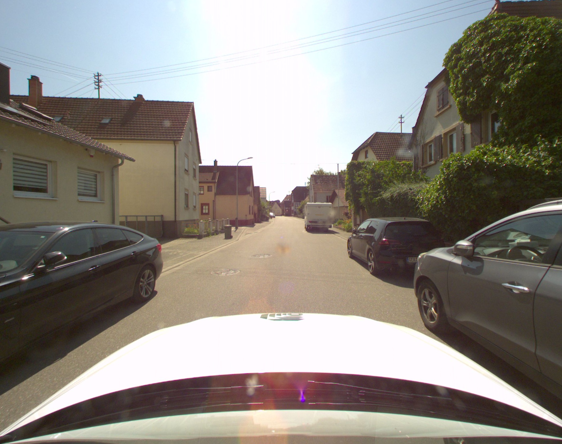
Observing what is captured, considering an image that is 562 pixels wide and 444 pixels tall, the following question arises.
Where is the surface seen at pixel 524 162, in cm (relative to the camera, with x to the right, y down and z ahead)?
(565, -137, 609)

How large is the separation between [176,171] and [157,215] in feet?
10.6

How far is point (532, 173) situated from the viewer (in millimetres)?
5857

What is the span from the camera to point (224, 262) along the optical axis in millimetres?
8867

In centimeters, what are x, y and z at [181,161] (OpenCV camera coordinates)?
(-713, -430, 1838)

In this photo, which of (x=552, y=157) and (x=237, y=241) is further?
(x=237, y=241)

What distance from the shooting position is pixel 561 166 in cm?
588

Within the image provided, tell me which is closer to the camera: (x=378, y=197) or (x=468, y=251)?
(x=468, y=251)

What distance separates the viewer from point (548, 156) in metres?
6.12

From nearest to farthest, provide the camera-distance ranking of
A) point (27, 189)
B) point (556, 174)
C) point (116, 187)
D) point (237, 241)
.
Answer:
point (556, 174) < point (27, 189) < point (116, 187) < point (237, 241)

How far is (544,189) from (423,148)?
30.7 feet

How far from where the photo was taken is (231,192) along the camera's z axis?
3684 centimetres

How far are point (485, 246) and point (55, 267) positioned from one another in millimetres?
4673

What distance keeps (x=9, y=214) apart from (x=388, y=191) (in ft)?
43.6

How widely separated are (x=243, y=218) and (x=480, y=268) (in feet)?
117

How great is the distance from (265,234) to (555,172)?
18.0 m

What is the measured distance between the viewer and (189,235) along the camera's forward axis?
58.1ft

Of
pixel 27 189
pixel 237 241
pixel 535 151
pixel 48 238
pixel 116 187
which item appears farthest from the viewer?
pixel 237 241

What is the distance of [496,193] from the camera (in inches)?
233

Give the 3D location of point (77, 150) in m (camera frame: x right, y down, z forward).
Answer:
(-7.92, -2.73, 9.92)

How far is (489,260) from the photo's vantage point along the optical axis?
244 cm

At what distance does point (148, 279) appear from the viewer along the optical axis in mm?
5010
